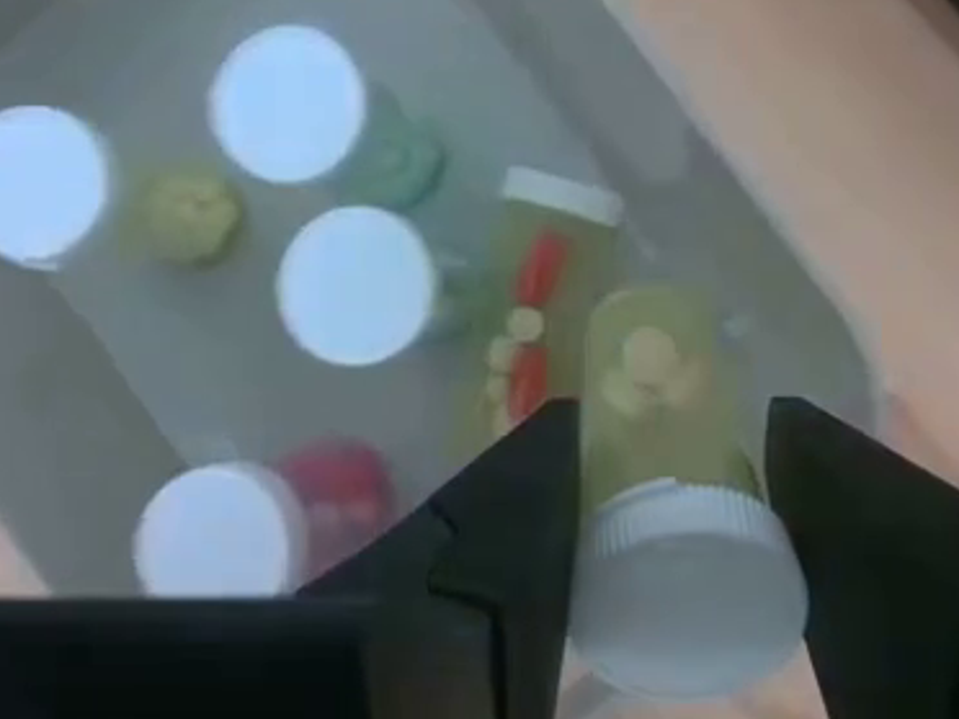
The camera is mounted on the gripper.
Operator: Tool tip moves 6.9 in along its heading. Still short of the translucent blue-grey rectangular plastic basket seen at 1,27 afterwards?
Robot: No
Operator: gripper to the translucent blue-grey rectangular plastic basket seen at 1,27: go left or go right?
Robot: left
Operator: At what distance from the camera does the white-capped pill bottle seen at 676,527 appear in inches?
Robot: 3.1
